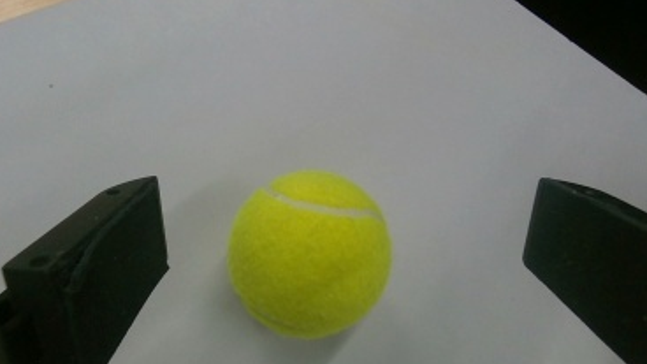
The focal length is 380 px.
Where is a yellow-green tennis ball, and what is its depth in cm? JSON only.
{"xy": [310, 259], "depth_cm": 12.7}
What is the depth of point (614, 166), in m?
0.28
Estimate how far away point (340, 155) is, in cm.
22.7
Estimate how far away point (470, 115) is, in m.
0.27
